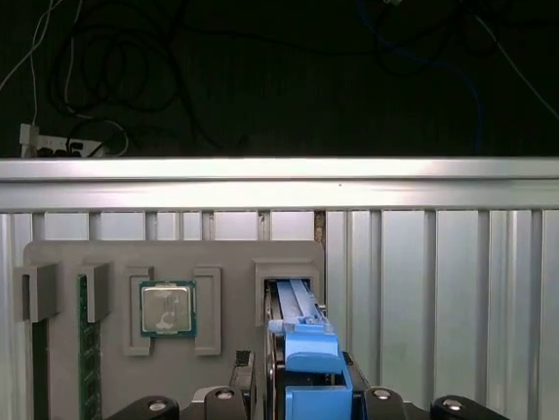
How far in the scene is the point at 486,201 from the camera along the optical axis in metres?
0.282

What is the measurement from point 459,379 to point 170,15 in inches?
45.28

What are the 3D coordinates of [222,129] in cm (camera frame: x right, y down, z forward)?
(-16.2, -23.0, 110.9)

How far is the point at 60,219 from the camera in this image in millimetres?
269

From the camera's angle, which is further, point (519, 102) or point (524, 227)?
point (519, 102)

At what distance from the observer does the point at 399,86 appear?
1.131 m

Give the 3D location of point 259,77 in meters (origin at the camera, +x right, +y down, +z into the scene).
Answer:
(-0.056, -0.379, 1.112)

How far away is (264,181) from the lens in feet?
0.905

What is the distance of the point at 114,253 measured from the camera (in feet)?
0.858

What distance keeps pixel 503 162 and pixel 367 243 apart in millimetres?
116

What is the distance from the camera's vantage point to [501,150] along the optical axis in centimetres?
115.0

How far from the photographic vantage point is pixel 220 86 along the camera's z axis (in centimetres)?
110.7

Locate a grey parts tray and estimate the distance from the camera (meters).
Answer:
(173, 263), 0.261 meters

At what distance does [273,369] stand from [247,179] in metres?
0.165

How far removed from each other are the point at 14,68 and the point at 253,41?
26.99 inches

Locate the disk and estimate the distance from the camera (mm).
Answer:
(300,319), 158 mm

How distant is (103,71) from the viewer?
1.095 metres

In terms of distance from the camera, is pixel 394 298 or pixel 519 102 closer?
pixel 394 298

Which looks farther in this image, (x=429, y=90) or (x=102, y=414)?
(x=429, y=90)
